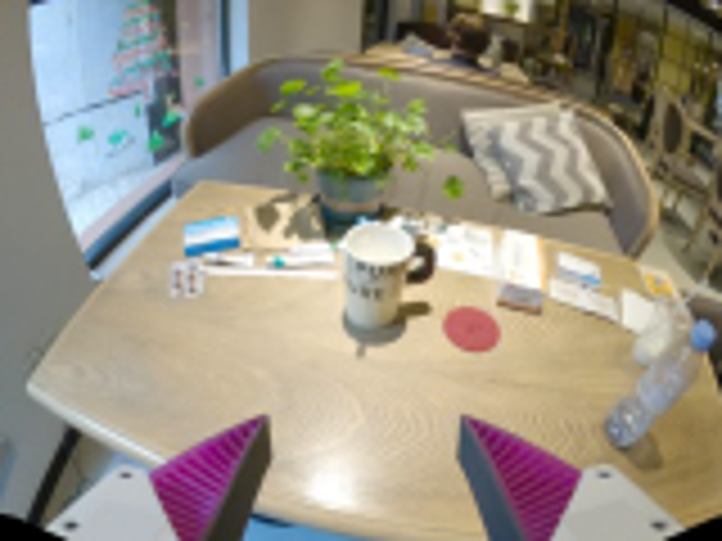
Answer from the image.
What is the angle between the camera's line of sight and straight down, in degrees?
49

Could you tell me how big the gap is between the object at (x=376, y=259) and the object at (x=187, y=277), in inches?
9

